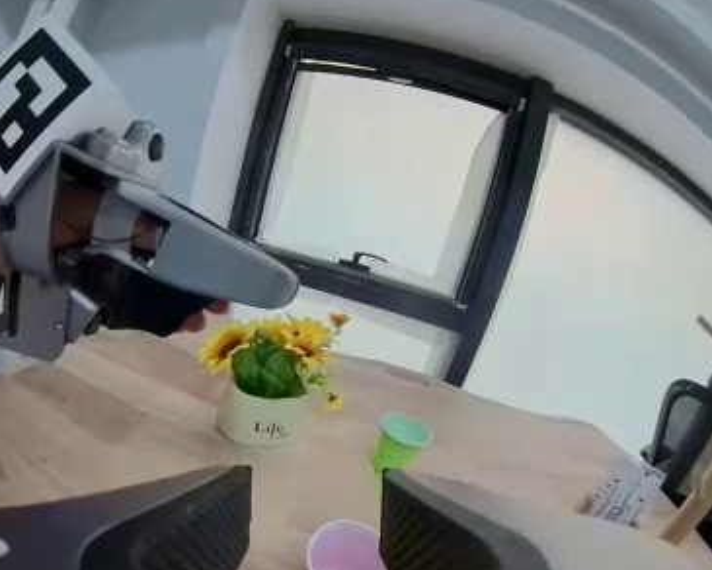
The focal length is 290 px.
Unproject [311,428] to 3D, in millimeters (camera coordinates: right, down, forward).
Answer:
(-68, 228, 430)

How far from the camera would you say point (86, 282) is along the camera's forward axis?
4.95 inches

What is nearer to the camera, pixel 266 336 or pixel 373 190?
pixel 266 336

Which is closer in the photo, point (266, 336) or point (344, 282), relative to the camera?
point (266, 336)

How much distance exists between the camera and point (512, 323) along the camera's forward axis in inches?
42.65

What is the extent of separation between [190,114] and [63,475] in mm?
897

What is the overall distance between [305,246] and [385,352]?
510 mm

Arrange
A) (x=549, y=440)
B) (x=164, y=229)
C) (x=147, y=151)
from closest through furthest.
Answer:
(x=164, y=229), (x=147, y=151), (x=549, y=440)

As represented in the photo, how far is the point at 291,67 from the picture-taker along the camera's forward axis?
96.3cm

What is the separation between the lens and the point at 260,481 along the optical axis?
0.295 m

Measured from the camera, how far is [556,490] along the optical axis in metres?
0.417

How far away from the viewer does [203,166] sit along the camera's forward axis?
0.769 meters

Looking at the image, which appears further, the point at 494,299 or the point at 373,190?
the point at 373,190

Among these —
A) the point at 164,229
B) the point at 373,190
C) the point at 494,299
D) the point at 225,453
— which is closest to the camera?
the point at 164,229

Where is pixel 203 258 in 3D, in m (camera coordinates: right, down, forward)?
(-0.070, -0.014, 0.127)

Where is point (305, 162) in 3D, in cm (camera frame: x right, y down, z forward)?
(-18.3, -46.6, 108.5)

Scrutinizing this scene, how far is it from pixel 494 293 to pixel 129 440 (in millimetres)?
1048

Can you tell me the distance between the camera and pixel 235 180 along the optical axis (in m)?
0.975

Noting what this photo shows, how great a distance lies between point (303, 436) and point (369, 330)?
71.2cm

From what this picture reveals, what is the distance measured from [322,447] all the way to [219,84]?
3.077 ft

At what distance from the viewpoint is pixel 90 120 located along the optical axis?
0.109 metres

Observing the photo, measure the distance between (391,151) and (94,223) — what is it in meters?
1.078

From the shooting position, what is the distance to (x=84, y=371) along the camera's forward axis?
35.3 centimetres
